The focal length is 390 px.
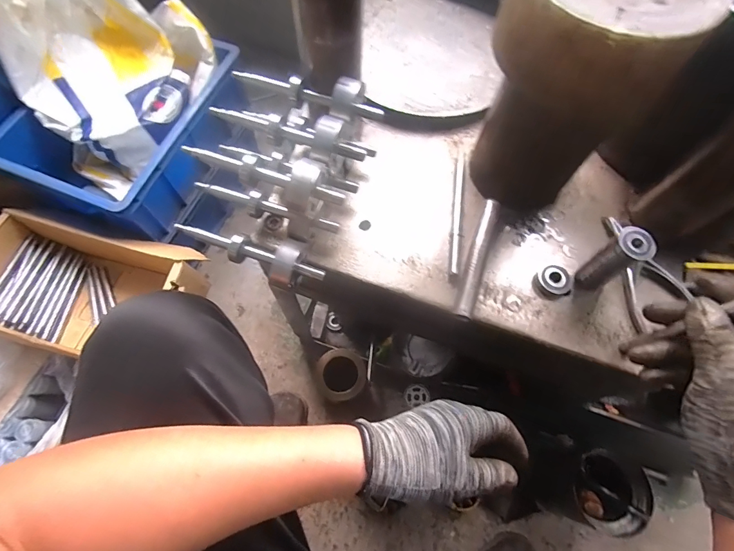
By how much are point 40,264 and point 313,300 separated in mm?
510

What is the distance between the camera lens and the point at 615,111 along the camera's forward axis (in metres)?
0.31

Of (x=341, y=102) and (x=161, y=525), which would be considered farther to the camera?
(x=341, y=102)

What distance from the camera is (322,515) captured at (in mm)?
715

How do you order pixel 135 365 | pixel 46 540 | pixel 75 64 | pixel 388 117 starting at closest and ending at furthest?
pixel 46 540
pixel 135 365
pixel 388 117
pixel 75 64

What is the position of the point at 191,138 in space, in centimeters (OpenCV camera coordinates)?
(-32.5, -25.4, 73.1)

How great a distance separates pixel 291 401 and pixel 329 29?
608 millimetres

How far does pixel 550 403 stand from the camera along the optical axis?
75.7 centimetres

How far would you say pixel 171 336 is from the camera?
0.33 meters

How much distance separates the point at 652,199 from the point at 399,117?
297 mm

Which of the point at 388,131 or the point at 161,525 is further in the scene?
the point at 388,131

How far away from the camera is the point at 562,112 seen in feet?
1.07

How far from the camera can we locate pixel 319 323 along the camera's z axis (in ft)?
2.66

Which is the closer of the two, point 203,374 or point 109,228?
point 203,374

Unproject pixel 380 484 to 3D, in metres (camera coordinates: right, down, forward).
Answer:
(0.011, 0.161, 0.305)

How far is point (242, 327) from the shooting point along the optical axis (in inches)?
33.40

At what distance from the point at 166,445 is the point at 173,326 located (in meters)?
0.09

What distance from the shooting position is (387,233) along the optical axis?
44.3 centimetres

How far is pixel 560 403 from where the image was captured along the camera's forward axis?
749 mm

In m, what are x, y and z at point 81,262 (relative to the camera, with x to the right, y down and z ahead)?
(-0.550, -0.025, 0.760)

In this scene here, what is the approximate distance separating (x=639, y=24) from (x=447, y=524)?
76.6cm

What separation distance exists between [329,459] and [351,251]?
211mm

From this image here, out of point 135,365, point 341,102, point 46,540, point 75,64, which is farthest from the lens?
point 75,64
